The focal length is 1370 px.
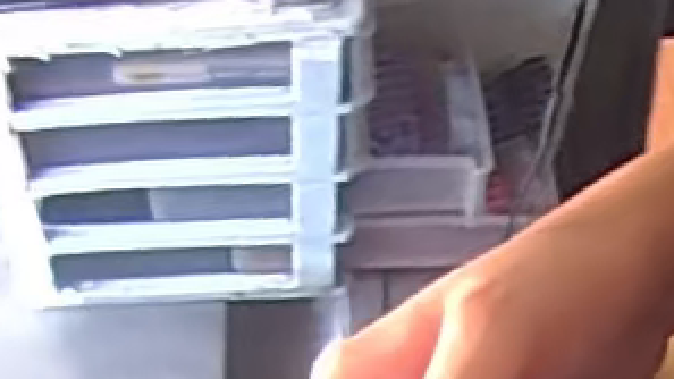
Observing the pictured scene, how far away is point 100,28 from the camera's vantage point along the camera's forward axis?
69.3 cm

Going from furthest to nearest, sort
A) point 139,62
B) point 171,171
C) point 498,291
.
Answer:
point 171,171 > point 139,62 > point 498,291

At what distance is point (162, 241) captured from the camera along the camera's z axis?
0.840m

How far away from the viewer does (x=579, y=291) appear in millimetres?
332

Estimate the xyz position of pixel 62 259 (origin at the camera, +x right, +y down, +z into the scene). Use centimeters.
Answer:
(-17.0, 4.4, 84.4)

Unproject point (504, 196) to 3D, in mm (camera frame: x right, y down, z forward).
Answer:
(108, 4, 902)

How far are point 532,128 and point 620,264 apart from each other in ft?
1.923

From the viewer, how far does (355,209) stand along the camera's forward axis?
33.07 inches

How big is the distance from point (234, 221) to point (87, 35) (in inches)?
7.04

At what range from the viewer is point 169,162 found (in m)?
0.781

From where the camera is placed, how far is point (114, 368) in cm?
88.6

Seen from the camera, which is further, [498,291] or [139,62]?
[139,62]

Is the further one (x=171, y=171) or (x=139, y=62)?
(x=171, y=171)

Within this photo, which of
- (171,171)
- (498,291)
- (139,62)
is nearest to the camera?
(498,291)

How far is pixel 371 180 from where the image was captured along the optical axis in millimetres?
820

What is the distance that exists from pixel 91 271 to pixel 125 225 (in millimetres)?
52

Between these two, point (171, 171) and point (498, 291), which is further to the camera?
point (171, 171)

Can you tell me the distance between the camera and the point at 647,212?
359mm

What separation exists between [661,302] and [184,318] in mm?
568

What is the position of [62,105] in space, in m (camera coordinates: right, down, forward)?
(-0.149, -0.045, 0.731)

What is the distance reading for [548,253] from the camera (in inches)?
13.29

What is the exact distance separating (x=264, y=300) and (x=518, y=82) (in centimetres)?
22.5

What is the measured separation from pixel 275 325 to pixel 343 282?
0.064 m
